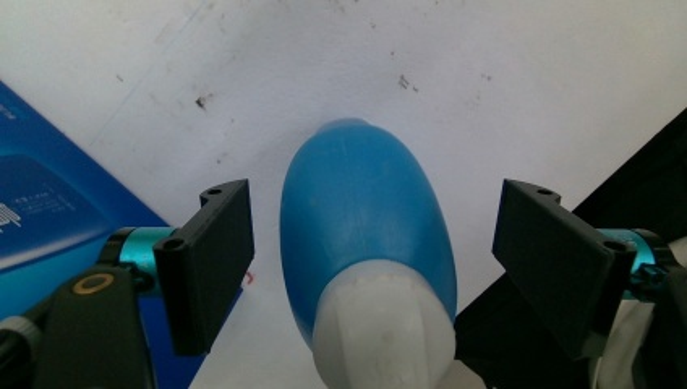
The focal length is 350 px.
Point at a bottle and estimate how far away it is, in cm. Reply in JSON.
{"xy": [368, 265], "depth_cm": 8.6}
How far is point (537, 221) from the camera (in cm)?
9.0
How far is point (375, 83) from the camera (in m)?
0.25
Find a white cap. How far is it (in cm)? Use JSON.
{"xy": [383, 334], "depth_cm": 7.4}
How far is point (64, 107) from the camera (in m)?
0.25
